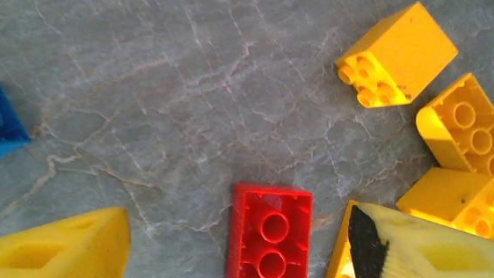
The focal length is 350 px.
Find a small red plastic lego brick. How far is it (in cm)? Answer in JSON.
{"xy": [270, 223], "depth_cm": 15.2}
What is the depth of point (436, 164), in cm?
19.2
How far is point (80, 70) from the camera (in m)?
0.16
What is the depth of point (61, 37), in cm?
16.0
